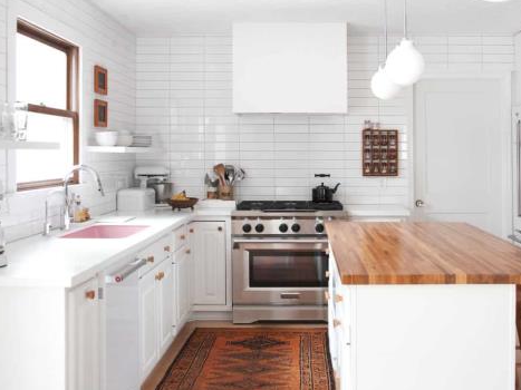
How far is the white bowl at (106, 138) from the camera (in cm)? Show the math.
Edge pixels: (94, 137), (118, 137)
True span parallel to the image plane ~ 17.5 cm
Span in pixels = 118 - 94 = 24 px
Focal length ~ 570 px
Depth = focal length * true span / span in pixels = 570 * 17.5 / 24 = 415.6 cm
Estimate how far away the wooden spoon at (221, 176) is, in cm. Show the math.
Edge pixels: (218, 163), (220, 186)
True span parallel to the image plane ~ 21.4 cm
Span in pixels = sqrt((220 - 218)**2 + (186 - 163)**2) = 23 px
Depth = focal length * true span / span in pixels = 570 * 21.4 / 23 = 530.3 cm
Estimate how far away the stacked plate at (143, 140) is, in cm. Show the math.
Edge pixels: (132, 140), (152, 141)
True span parallel to the image plane ~ 17.4 cm
Span in pixels = sqrt((152 - 132)**2 + (141 - 140)**2) = 20 px
Depth = focal length * true span / span in pixels = 570 * 17.4 / 20 = 495.9 cm
